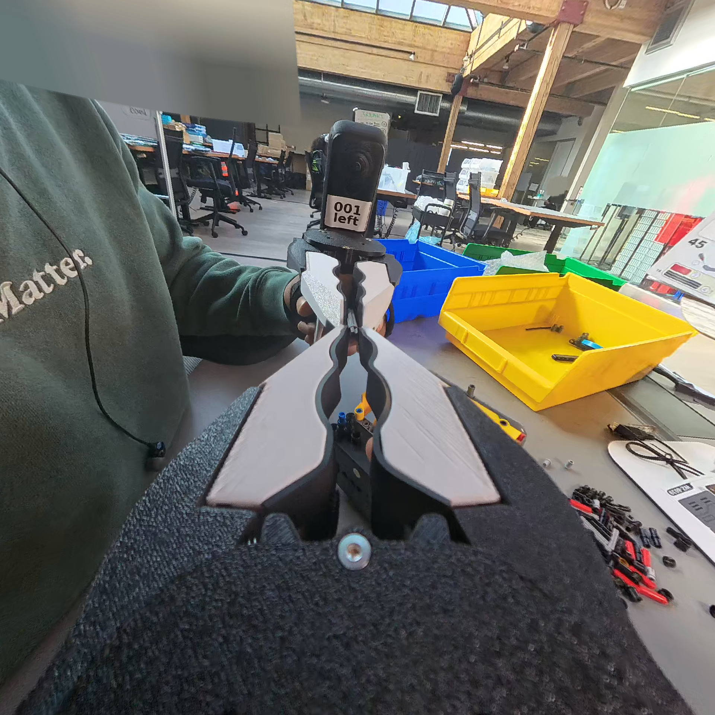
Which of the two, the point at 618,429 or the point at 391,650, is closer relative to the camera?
the point at 391,650

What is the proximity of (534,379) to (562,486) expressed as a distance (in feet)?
0.392

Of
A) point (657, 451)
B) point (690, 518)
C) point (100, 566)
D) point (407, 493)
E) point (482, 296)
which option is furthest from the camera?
point (482, 296)

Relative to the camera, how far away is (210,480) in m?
0.067

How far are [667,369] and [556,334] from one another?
177 mm

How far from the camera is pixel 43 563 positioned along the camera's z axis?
163 millimetres

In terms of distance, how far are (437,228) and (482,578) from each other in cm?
461.5

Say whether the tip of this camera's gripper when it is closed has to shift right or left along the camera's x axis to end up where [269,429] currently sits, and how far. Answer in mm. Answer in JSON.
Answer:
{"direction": "left", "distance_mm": 23}

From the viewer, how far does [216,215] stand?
3589mm

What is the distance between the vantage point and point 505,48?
4857mm

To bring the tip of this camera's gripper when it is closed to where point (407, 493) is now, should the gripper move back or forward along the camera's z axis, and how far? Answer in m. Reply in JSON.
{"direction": "back", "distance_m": 0.084}

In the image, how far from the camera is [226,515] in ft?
0.200

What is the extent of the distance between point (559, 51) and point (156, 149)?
5052 millimetres

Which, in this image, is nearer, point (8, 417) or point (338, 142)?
point (8, 417)

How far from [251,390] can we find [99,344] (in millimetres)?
188

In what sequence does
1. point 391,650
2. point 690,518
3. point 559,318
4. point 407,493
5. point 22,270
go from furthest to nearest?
point 559,318 → point 690,518 → point 22,270 → point 407,493 → point 391,650

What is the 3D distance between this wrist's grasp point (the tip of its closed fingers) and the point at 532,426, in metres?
0.309

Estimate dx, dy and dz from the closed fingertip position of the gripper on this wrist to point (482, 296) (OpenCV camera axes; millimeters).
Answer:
(210, -88, 353)

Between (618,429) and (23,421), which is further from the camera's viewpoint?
(618,429)

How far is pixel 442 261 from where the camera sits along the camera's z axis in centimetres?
68.3

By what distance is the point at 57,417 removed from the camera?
0.559 ft

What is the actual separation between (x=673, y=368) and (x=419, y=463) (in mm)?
741

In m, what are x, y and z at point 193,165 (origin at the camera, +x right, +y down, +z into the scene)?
(-1.966, -2.301, 3.603)

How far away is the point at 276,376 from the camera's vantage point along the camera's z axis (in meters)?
0.099

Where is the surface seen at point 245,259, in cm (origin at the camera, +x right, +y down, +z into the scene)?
(-111.7, -97.3, 298.4)

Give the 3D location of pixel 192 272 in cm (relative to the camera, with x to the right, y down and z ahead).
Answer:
(-20.8, -10.7, 37.8)

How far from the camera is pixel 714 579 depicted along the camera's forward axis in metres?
0.233
